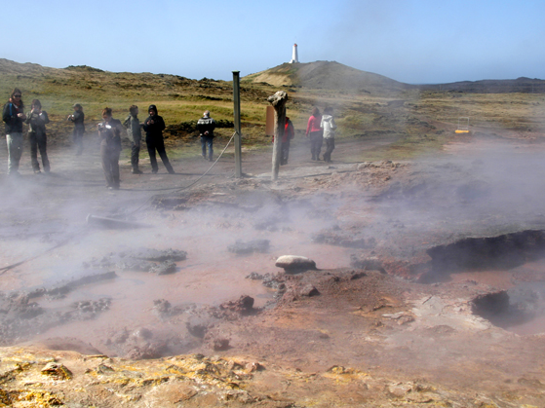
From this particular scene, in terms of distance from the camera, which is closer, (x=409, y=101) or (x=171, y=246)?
(x=171, y=246)

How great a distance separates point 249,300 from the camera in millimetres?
4561

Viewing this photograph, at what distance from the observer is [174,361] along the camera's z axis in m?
2.94

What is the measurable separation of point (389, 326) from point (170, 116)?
1707cm

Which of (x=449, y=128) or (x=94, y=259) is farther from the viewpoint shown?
(x=449, y=128)

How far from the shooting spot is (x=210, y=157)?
13316 mm

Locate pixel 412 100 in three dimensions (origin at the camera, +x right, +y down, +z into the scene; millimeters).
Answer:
(11897, -8762, 40088)

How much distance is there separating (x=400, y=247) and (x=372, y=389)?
3364mm

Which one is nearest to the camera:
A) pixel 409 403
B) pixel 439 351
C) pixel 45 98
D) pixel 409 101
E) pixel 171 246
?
pixel 409 403

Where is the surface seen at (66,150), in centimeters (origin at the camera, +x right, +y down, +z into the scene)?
(-610, -159, 1395)

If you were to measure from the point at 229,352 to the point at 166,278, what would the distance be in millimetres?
1990

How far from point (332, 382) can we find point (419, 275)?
9.02 feet

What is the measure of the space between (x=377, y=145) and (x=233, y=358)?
15015 millimetres

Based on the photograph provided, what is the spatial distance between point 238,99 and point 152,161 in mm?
3014

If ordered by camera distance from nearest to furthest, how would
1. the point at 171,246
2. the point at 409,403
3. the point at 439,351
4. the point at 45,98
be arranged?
1. the point at 409,403
2. the point at 439,351
3. the point at 171,246
4. the point at 45,98

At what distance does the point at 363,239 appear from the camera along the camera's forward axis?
6482 mm

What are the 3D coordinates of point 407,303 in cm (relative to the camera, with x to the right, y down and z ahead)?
(131, 97, 460)

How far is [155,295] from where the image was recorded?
16.4 feet

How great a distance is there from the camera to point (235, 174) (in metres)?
10.4

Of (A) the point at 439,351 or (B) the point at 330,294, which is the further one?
(B) the point at 330,294

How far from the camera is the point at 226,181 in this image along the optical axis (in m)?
9.71

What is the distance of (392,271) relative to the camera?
5.48 m

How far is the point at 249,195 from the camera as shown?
8388mm
